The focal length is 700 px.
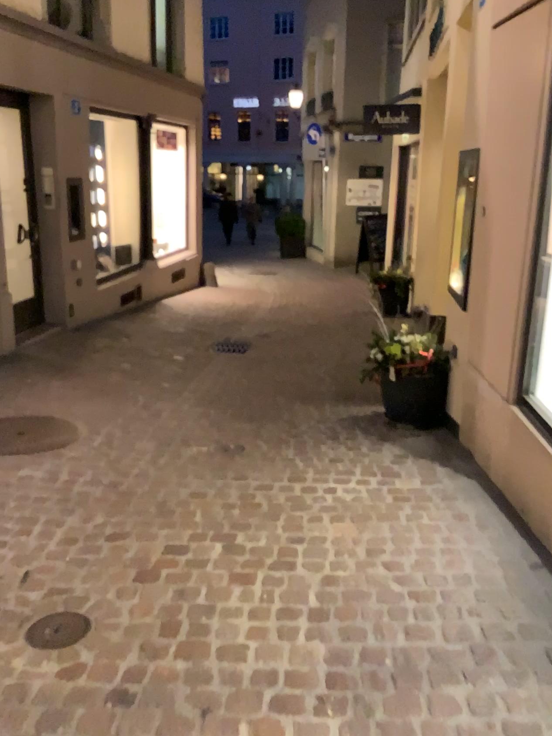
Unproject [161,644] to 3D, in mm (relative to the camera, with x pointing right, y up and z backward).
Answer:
(-357, -858, -2187)

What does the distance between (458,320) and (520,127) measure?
4.24ft

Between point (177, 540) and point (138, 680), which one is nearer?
point (138, 680)

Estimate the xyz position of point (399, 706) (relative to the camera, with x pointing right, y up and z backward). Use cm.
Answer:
(33, -90, -189)

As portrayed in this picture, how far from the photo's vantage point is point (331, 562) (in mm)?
2663

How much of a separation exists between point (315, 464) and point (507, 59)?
2.21 metres

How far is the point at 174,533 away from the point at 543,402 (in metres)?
1.76

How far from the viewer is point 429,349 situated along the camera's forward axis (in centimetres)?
431

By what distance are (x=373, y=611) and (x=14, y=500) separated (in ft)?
5.90

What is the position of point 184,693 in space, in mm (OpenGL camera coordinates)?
(-257, -909, -1969)

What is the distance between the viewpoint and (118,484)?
3459 millimetres

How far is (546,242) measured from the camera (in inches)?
115

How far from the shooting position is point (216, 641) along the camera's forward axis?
7.21 ft

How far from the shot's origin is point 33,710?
1.91 metres

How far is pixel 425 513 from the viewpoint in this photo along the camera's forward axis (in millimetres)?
3070

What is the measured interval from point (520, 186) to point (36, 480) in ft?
8.96

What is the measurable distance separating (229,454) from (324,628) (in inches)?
67.9

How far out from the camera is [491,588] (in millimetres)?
2427

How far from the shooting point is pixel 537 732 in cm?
178
